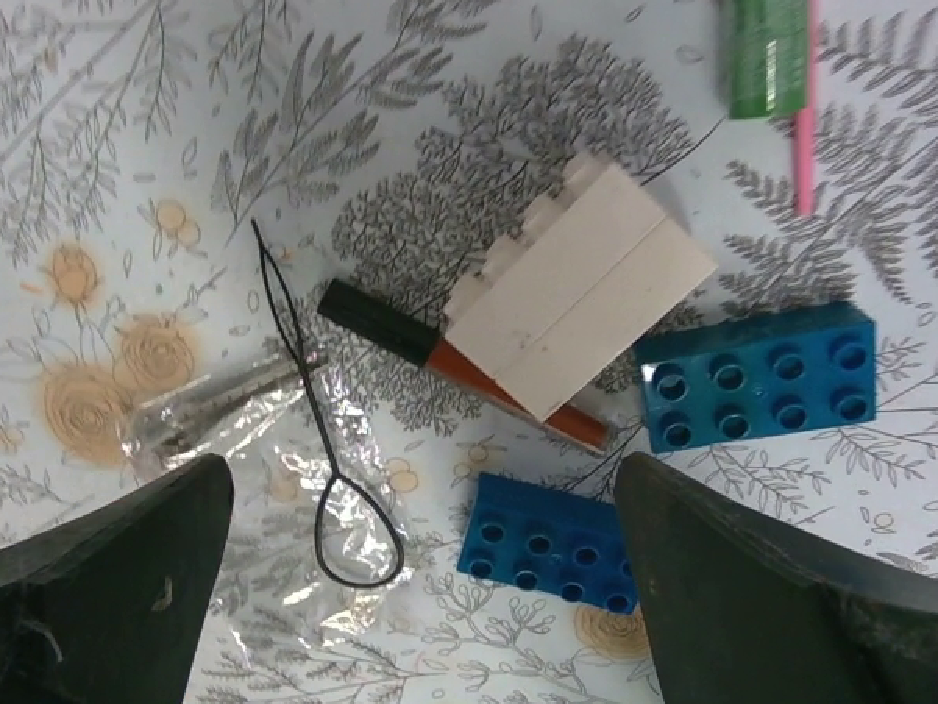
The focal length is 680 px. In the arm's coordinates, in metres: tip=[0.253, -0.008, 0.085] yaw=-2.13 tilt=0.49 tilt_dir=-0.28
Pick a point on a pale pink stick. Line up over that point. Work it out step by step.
Pale pink stick: pixel (802, 128)
Going straight down, the gripper lands at: (457, 352)
Error right in the picture ≈ 0.092 m
Error up in the picture ≈ 0.067 m
Picture right, in the arm's axes = (cos(yaw), sin(yaw)) = (cos(-2.13), sin(-2.13)) = (-0.531, -0.848)
Picture up, in the arm's axes = (-sin(yaw), cos(yaw)) = (0.848, -0.531)
Move = error right * picture right + error up * picture up = 0.092 * (-0.531, -0.848) + 0.067 * (0.848, -0.531) = (0.008, -0.114) m
New position = tip + move = (0.253, -0.008) + (0.008, -0.114) = (0.261, -0.122) m
Length of the move = sqrt(0.008^2 + (-0.114)^2) = 0.114 m
Lined up before the move (within 0.02 m)? 0.114 >= 0.02, so no
